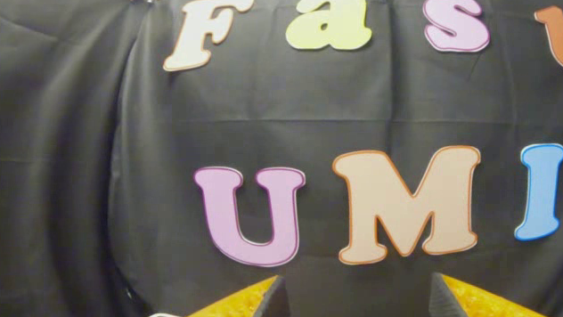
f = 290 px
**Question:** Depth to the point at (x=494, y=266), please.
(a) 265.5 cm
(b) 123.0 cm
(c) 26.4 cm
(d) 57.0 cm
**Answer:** (d)

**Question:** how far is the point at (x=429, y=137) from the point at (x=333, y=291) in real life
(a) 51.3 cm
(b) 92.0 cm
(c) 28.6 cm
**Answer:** (a)

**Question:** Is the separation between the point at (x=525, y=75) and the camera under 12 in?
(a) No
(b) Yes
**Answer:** (a)

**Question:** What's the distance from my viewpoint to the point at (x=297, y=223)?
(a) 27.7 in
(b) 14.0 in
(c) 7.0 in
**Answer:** (a)

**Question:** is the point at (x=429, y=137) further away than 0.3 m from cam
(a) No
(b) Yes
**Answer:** (b)

